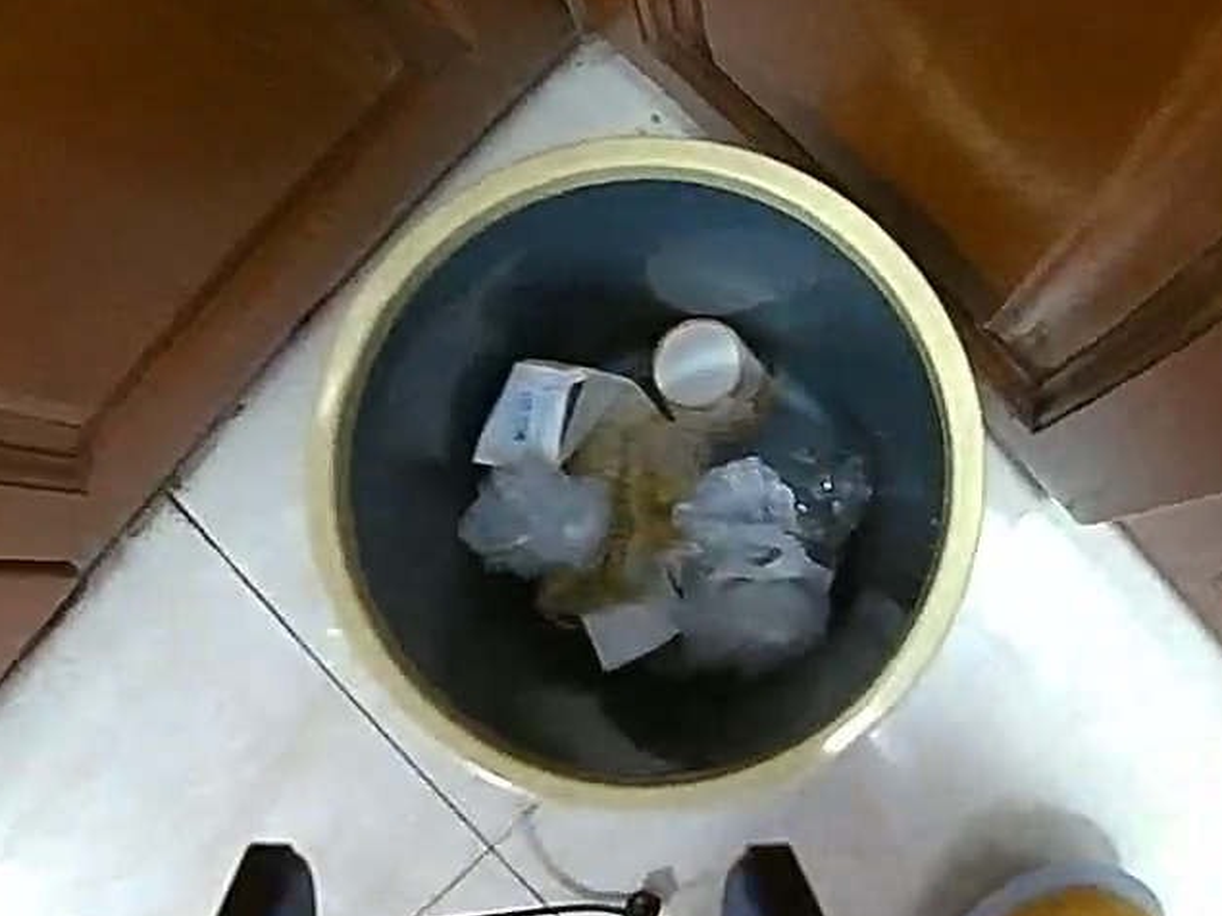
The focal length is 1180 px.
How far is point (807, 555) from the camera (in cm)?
56.7
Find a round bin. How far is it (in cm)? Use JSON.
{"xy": [570, 254], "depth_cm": 49.1}
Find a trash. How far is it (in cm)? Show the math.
Pixel: (528, 524)
Opposite edges: (475, 498), (602, 548)
Apparent span = sqrt((602 - 475)^2 + (548 - 498)^2) = 136 px
Physical span: about 6.5 cm
Depth = focal length * physical span / apparent span = 1180 * 6.5 / 136 = 56.4 cm
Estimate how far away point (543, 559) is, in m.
0.571
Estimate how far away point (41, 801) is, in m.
0.722
